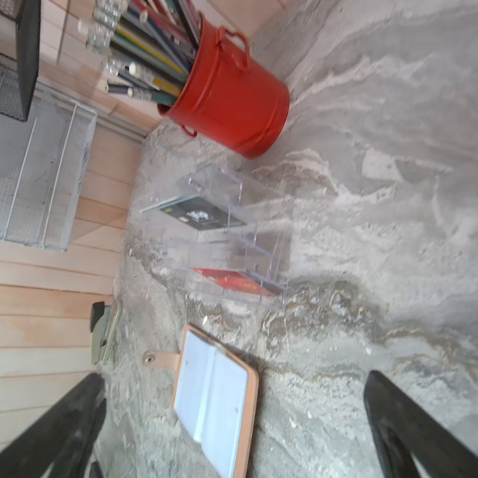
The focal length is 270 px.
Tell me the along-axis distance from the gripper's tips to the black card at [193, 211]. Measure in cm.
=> Approx. 16.9 cm
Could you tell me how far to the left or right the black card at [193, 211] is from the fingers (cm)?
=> 3.3 cm to the left
